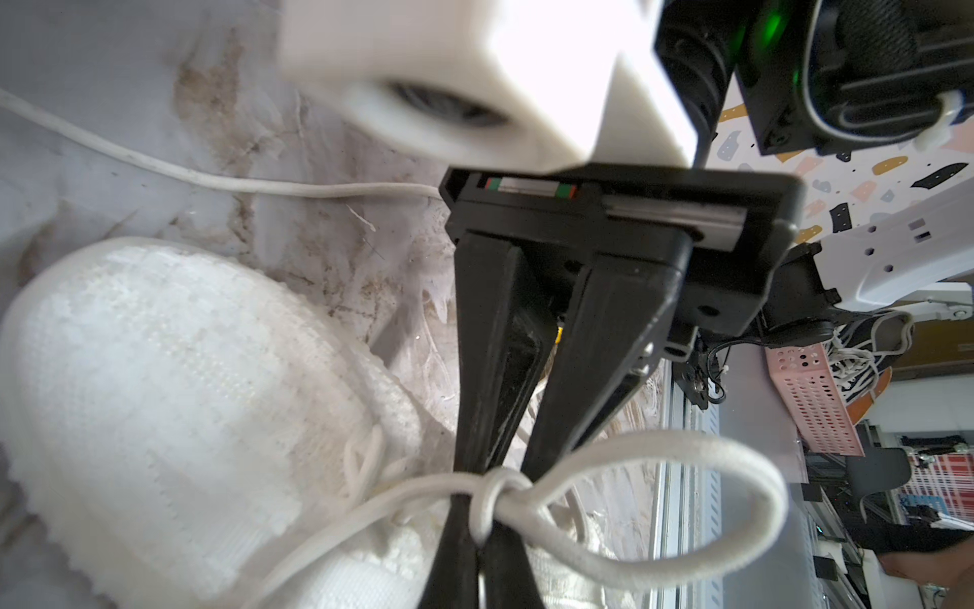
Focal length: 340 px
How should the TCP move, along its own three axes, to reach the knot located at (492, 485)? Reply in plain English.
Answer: 0.1 inches right, 0.7 inches up and 0.3 inches back to reach the knot located at (492, 485).
